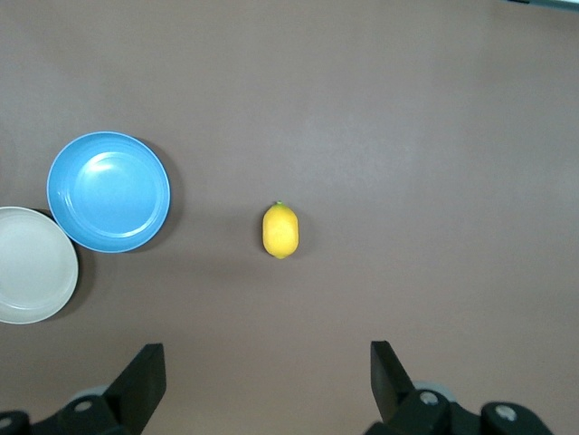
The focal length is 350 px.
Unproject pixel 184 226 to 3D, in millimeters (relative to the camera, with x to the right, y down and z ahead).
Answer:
(-184, 12, 600)

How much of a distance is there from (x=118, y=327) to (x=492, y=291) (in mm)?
673

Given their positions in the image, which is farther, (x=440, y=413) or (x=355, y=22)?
(x=355, y=22)

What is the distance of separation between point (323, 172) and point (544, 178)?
391mm

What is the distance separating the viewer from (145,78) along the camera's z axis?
1.881 ft

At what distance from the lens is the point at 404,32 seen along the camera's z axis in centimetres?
57.9

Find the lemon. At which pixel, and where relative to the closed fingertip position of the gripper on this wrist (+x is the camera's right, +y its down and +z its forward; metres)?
(281, 229), offset (-0.004, -0.043, 0.381)

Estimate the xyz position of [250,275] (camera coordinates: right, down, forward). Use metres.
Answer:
(-0.072, 0.098, 0.612)

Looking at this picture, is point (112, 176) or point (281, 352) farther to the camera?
point (281, 352)

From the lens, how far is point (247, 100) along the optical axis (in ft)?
1.909

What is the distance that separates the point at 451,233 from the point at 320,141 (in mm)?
282

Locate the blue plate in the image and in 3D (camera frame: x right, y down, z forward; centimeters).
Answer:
(109, 190), at (-30.5, -4.7, 58.4)

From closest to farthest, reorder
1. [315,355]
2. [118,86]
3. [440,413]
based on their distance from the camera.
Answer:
[440,413], [118,86], [315,355]

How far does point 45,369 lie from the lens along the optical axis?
61.7cm

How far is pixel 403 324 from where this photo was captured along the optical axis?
0.630 meters

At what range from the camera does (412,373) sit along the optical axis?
0.640 metres

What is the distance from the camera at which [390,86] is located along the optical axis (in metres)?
0.587

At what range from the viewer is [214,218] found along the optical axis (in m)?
0.600

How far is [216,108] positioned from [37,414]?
63.1 cm
